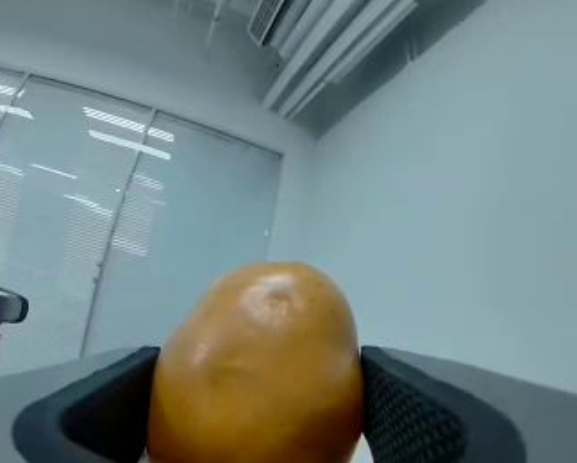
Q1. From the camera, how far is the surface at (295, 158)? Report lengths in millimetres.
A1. Roughly 2382 millimetres from the viewpoint.

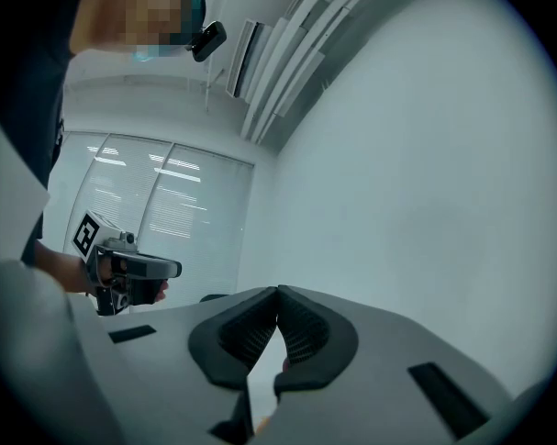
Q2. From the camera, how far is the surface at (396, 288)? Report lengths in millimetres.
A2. Roughly 341 millimetres from the viewpoint.

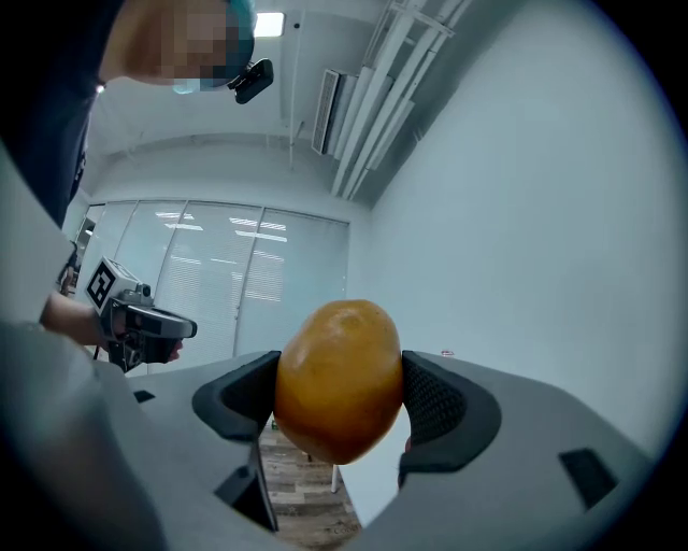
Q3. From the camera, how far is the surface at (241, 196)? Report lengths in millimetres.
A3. Roughly 1850 millimetres from the viewpoint.

